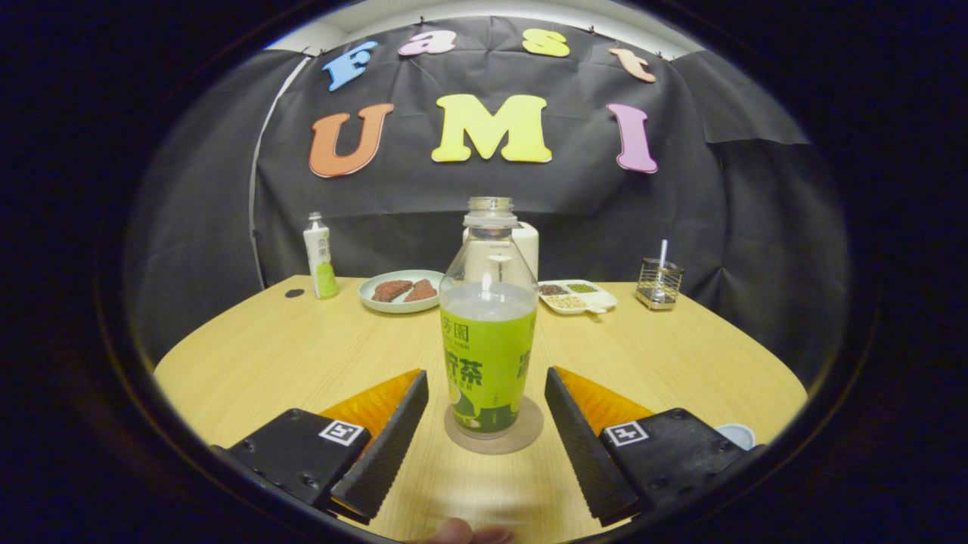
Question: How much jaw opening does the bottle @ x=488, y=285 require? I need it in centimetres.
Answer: 5.5

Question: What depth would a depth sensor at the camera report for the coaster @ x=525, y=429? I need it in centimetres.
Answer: 18.2

